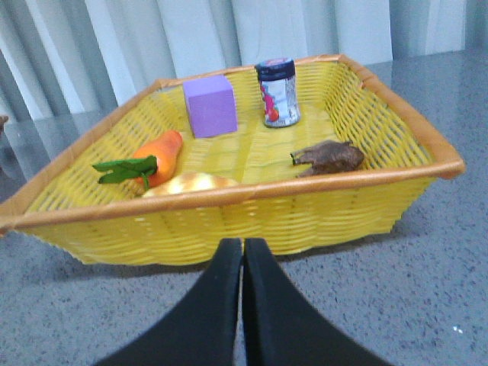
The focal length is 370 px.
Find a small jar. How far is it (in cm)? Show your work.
Pixel: (275, 72)
Edges: (273, 59), (284, 126)
Span in pixels = sqrt((284 - 273)^2 + (126 - 59)^2) = 68 px
True span ≈ 8.2 cm
Distance = focal length * true span / span in pixels = 370 * 8.2 / 68 = 44.6 cm
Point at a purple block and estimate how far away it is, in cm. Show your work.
Pixel: (209, 95)
Edges: (205, 78), (217, 135)
Span in pixels = sqrt((217 - 205)^2 + (135 - 78)^2) = 58 px
True span ≈ 7.9 cm
Distance = focal length * true span / span in pixels = 370 * 7.9 / 58 = 50.4 cm
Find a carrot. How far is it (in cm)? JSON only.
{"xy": [151, 167], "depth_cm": 35.5}
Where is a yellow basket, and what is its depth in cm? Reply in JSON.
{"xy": [104, 224], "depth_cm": 22.9}
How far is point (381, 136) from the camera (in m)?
0.323
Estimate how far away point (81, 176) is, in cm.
31.9
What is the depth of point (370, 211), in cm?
23.2
